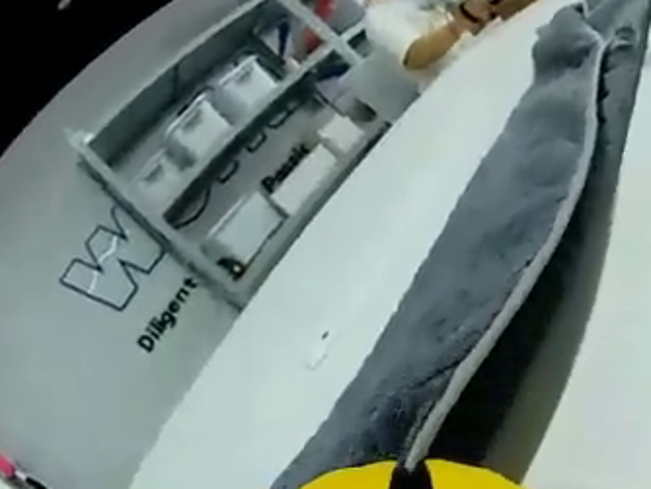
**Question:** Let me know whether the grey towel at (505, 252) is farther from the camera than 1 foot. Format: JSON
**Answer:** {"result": false}

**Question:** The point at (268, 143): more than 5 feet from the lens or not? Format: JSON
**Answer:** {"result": true}

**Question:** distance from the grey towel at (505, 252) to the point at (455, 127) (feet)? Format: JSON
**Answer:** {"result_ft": 1.3}

